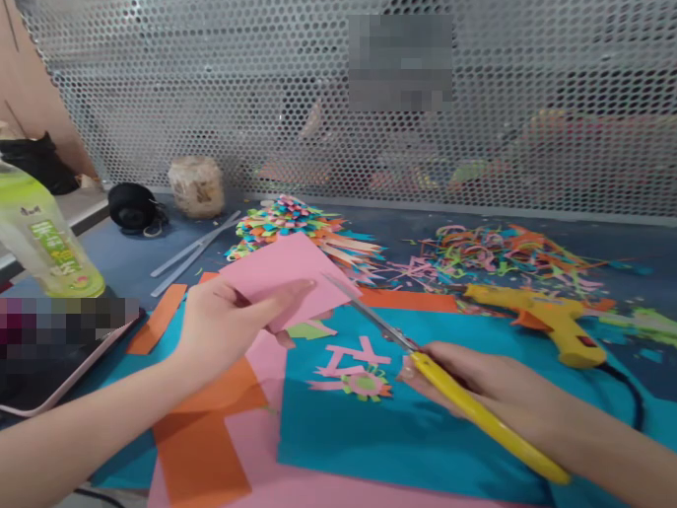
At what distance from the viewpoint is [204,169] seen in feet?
1.54

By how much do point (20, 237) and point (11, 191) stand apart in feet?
0.17

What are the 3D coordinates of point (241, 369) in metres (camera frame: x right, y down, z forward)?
(-0.084, 0.138, 0.252)

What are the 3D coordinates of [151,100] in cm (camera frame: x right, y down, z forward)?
(-32.9, -36.4, 54.2)

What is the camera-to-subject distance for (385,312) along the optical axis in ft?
1.19

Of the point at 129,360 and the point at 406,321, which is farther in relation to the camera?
the point at 406,321

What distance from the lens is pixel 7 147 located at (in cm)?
202.9

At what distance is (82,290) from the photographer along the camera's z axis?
27.8 cm

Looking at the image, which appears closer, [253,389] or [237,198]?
[253,389]

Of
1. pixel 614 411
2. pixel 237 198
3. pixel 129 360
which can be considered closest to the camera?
pixel 129 360

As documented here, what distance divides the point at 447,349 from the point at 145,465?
0.24 m

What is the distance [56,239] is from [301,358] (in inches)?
11.12

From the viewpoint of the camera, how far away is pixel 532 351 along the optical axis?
0.35 m

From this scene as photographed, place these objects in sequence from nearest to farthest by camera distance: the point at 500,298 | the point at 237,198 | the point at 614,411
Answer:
the point at 614,411
the point at 500,298
the point at 237,198

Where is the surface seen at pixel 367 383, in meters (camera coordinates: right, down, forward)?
(0.026, 0.145, 0.264)

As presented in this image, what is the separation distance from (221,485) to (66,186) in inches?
136.37

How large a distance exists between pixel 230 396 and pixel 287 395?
1.85 inches

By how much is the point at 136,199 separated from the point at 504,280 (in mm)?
545

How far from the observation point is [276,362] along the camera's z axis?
0.27 metres

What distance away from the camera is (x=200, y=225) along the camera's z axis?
0.49 meters

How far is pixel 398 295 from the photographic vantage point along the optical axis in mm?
392

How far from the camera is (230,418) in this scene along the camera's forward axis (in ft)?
0.68

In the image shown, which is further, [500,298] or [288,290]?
[500,298]
